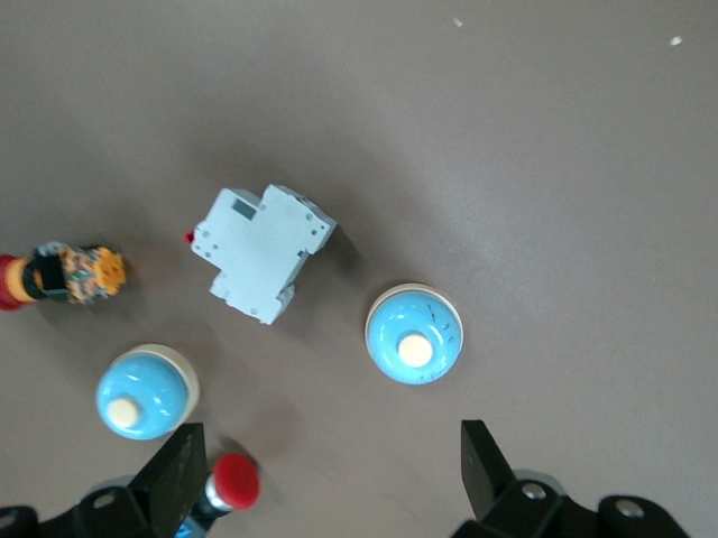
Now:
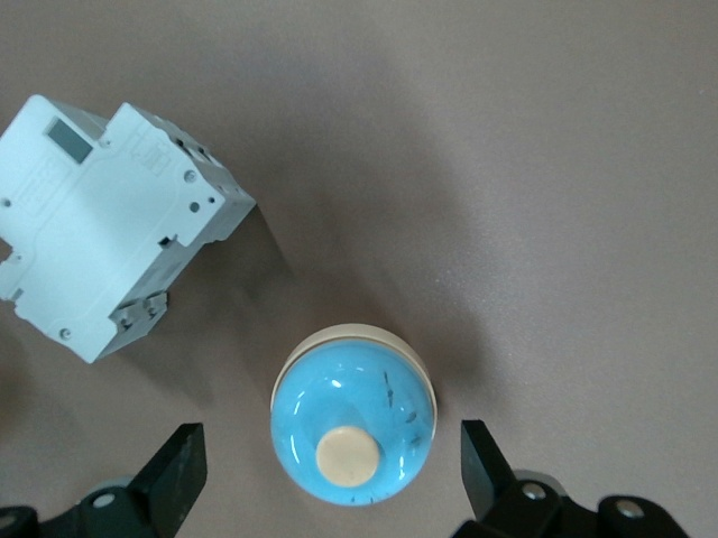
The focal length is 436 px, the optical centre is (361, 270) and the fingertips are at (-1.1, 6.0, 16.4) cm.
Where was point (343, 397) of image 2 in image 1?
[406, 322]
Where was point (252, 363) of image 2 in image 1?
[349, 316]
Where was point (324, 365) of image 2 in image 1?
[393, 308]
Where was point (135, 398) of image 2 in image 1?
[282, 347]
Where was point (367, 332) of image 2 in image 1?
[414, 286]
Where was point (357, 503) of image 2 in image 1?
[424, 380]
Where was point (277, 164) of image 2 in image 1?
[345, 198]
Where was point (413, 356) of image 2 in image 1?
[441, 295]
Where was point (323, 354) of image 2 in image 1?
[391, 303]
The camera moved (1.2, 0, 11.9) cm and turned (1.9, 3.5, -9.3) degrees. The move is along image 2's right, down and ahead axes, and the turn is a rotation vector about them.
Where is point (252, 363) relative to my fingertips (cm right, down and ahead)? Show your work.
Match in image 1: (349, 316)
Lens distortion: small
Corrected for the turn = (349, 316) rotated by (-1.9, -3.5, 9.3) degrees = (314, 326)
Parallax in x = 314 - 252 = 62 px
Pixels from centre = 314 - 361 = -47 px
Depth = (focal length * move right - pixels from centre * move ahead) / parallax = (436 * 1.2 - (-47) * 11.9) / 62 = (523.2 - (-559.3)) / 62 = 1082.5 / 62 = 17.5 cm
Right of the camera = (x - centre x) * depth / focal length = (252 - 361) * 17.5 / 436 = -4.4 cm
Down from the camera = (y - centre y) * depth / focal length = (363 - 270) * 17.5 / 436 = 3.7 cm
From the fingertips = (right, down, depth) - fingertips = (-4.4, 3.7, 17.5) - (-1.1, 6.0, 16.4) = (-3.3, -2.3, 1.1) cm
If I closed now, would that point be between the fingertips? no
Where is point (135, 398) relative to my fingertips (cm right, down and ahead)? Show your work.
Match in image 1: (282, 347)
Lens distortion: small
Corrected for the turn = (282, 347) rotated by (-1.9, -3.5, 9.3) degrees = (241, 347)
Parallax in x = 241 - 135 = 106 px
Pixels from centre = 241 - 361 = -120 px
Depth = (focal length * move right - pixels from centre * move ahead) / parallax = (436 * 1.2 - (-120) * 11.9) / 106 = (523.2 - (-1428)) / 106 = 1951.2 / 106 = 18.4 cm
Right of the camera: about -9.7 cm
Down from the camera: about 5.5 cm
From the fingertips = (right, down, depth) - fingertips = (-9.7, 5.5, 18.4) - (-1.1, 6.0, 16.4) = (-8.6, -0.5, 2.0) cm
If I closed now, would that point be between the fingertips? no
